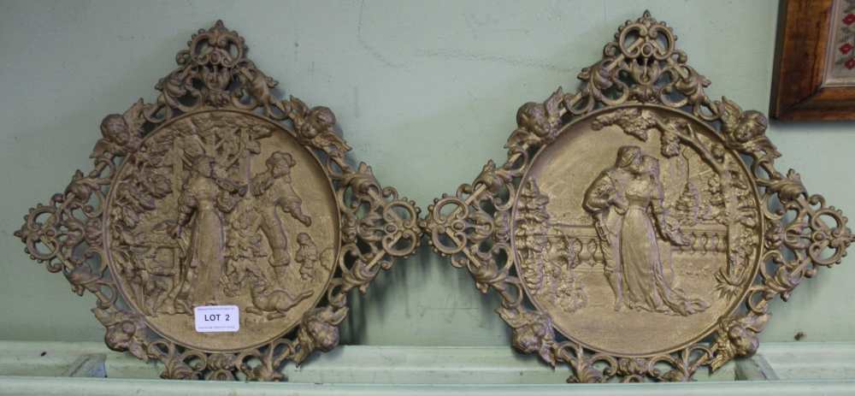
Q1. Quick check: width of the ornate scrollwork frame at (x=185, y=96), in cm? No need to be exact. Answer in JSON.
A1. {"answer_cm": 50}

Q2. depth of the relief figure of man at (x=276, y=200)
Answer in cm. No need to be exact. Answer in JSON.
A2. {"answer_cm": 143}

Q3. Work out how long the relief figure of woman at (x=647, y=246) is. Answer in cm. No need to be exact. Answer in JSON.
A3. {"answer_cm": 20}

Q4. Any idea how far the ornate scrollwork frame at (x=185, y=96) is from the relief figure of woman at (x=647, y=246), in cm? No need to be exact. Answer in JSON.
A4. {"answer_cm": 63}

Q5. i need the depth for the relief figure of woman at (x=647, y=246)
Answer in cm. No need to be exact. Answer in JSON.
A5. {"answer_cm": 141}

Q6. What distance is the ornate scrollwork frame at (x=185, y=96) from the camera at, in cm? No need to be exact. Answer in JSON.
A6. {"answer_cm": 145}

